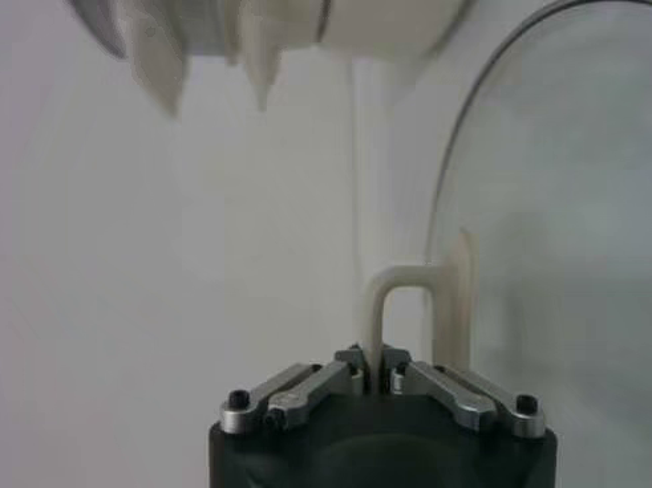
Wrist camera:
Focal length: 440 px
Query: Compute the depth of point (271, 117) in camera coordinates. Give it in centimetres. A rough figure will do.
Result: 60
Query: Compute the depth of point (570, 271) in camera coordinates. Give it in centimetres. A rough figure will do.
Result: 19
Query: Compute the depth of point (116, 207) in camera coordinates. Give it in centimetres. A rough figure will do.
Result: 58
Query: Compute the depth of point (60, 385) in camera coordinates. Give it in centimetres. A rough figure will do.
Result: 57
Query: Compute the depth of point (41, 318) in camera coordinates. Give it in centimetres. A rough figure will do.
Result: 57
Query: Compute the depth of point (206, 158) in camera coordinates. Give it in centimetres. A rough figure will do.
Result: 59
